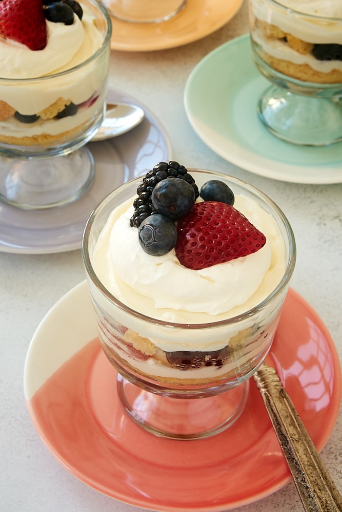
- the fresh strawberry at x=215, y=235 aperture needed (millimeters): 25
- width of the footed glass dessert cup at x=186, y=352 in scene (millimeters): 74
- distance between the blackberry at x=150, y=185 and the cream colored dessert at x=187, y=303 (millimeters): 54
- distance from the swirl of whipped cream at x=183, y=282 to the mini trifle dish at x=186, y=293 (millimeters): 5
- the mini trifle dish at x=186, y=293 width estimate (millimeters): 81
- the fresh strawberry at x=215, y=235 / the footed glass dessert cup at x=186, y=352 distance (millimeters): 49
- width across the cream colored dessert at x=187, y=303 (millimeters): 83
